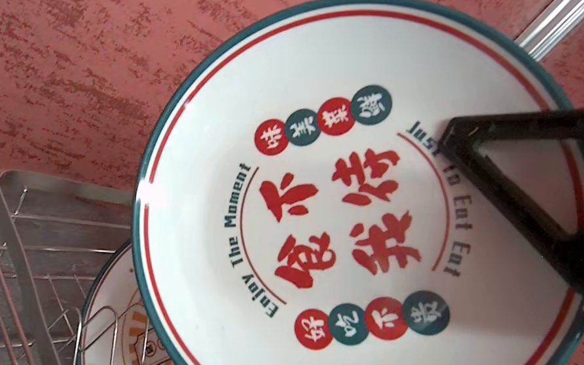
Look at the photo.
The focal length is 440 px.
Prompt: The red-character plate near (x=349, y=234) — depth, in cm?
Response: I'd estimate 23.3 cm.

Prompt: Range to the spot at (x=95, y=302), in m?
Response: I'd say 0.325 m.

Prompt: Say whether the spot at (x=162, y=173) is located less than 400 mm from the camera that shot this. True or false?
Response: True.

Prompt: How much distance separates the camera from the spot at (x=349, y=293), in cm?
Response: The camera is 22.9 cm from the spot at (x=349, y=293).

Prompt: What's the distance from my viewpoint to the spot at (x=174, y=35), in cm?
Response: It's about 47.4 cm away.

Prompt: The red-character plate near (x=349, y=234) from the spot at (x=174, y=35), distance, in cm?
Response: Approximately 33.4 cm.

